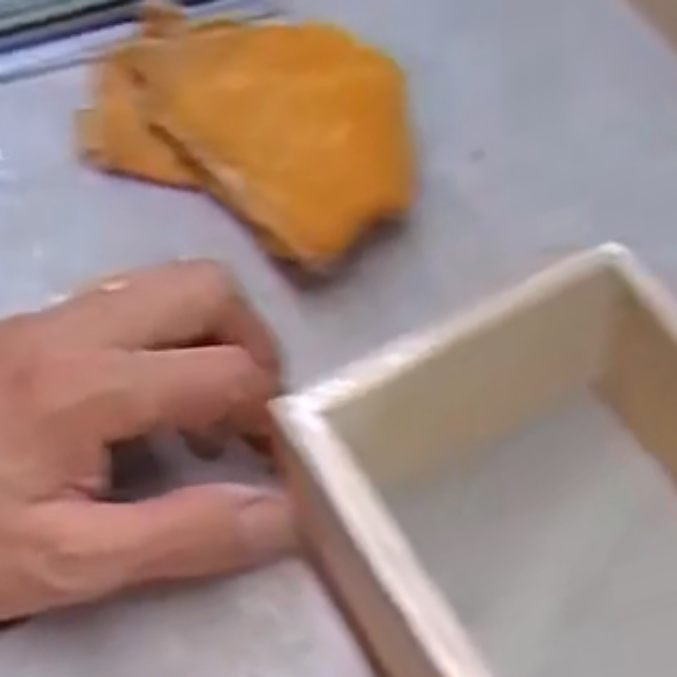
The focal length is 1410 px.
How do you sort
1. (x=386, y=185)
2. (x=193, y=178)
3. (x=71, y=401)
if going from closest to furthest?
(x=71, y=401) → (x=386, y=185) → (x=193, y=178)

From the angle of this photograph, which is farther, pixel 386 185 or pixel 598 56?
pixel 598 56

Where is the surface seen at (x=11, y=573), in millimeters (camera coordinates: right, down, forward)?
(-77, 56, 345)

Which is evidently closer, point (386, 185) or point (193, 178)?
point (386, 185)

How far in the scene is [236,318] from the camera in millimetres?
378

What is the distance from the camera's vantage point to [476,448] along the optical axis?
0.38 m

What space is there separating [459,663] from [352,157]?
7.38 inches

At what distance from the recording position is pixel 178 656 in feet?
1.17

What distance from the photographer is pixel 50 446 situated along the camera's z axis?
0.35 metres

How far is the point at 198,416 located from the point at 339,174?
100 millimetres

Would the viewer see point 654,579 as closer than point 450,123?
Yes

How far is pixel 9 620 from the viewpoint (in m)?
0.36

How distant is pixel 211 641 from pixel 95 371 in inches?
2.90

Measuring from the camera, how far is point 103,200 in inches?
18.30

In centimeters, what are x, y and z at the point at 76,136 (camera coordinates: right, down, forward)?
(-8.7, -6.8, 47.8)

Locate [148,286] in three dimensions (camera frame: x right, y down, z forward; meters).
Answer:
(-0.050, -0.014, 0.380)

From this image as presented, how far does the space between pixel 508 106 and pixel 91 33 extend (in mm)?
149

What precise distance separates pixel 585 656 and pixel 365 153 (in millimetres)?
168

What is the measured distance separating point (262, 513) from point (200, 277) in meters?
0.07

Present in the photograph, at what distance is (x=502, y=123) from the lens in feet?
1.60

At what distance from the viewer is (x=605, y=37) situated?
488 millimetres

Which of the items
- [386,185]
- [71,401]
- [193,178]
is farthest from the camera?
[193,178]

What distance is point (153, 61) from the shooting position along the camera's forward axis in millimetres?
468
